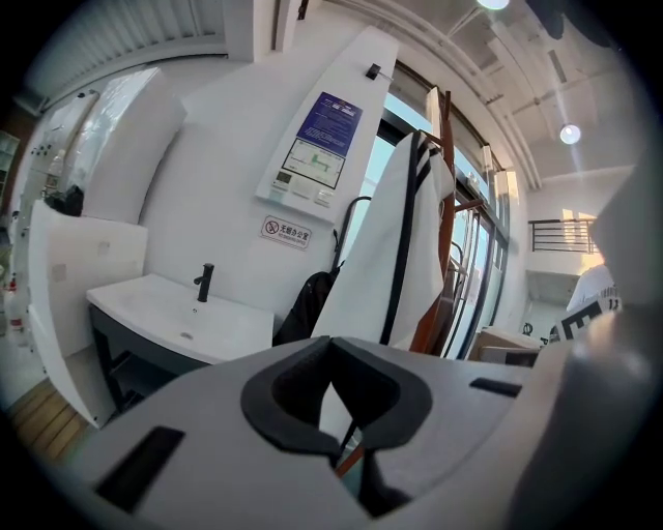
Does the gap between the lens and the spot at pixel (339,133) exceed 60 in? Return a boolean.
false
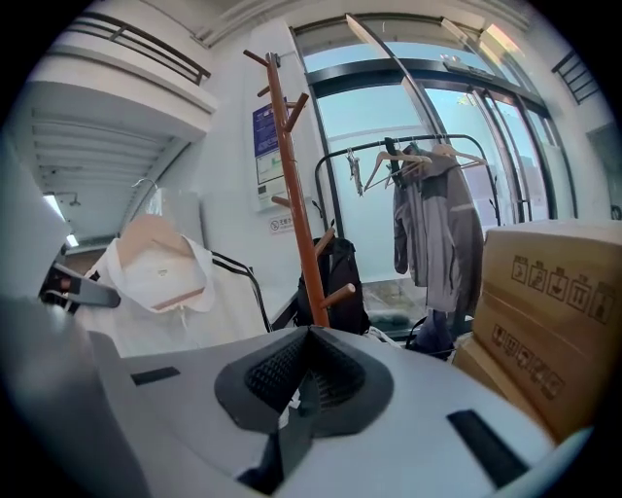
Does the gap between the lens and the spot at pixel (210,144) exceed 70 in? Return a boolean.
false
